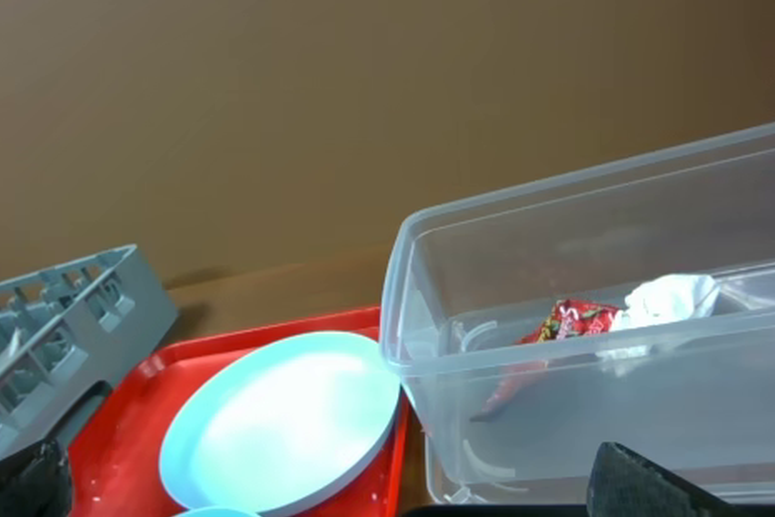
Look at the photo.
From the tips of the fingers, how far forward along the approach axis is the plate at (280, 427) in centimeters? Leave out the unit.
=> 24.3
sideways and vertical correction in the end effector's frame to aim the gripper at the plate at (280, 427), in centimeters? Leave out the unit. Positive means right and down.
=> [-3.8, 20.2]
